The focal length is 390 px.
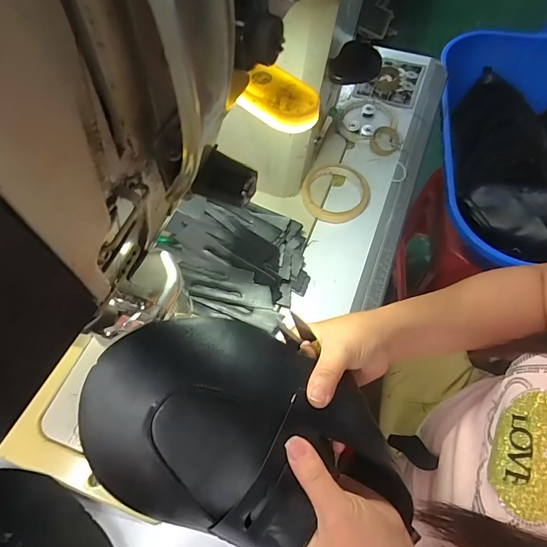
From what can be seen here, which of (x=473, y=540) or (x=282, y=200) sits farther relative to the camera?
(x=282, y=200)

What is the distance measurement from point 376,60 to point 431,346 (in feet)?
0.88

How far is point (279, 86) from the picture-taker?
222 mm

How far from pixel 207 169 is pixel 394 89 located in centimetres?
55.8

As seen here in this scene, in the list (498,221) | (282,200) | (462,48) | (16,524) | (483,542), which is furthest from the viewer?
(462,48)

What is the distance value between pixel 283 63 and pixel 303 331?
0.763ft

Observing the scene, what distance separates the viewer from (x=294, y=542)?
249mm

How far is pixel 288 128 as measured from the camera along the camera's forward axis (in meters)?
0.22

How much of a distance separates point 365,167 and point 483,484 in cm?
40.9

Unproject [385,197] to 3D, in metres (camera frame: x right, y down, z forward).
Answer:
(0.154, -0.105, 0.527)

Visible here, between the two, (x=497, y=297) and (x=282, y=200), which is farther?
(x=282, y=200)

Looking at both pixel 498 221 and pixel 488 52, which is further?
pixel 488 52

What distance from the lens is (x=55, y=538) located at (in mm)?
343

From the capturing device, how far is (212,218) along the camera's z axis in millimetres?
464

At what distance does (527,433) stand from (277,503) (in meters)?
0.17

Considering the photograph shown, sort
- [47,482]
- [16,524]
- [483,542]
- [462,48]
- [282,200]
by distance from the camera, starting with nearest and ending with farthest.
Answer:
[483,542]
[16,524]
[47,482]
[282,200]
[462,48]

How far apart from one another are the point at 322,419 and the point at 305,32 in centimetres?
29.6

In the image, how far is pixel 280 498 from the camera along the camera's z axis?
254mm

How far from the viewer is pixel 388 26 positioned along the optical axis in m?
1.85

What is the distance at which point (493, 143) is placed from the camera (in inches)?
28.68

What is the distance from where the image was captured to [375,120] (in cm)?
58.0

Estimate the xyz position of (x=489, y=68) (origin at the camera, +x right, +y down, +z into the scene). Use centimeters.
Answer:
(44.8, -42.4, 78.6)

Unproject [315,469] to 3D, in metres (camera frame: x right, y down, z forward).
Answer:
(0.028, 0.126, 0.251)
